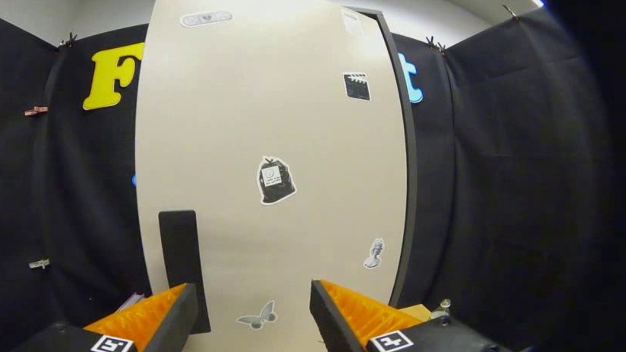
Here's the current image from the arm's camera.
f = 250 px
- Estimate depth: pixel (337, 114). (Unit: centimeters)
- Approximately 31.1 cm
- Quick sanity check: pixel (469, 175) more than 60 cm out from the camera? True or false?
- True
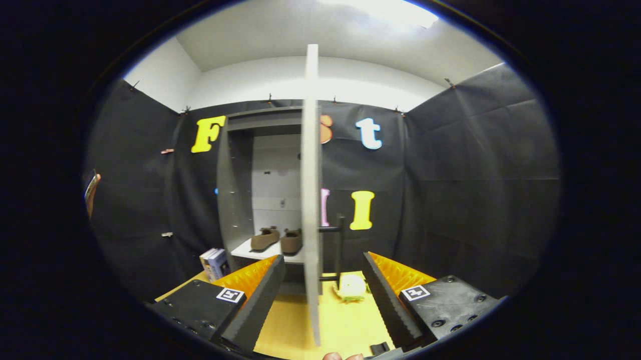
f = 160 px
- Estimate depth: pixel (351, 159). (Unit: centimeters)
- Approximately 108.3 cm
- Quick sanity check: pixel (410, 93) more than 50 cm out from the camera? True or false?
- True
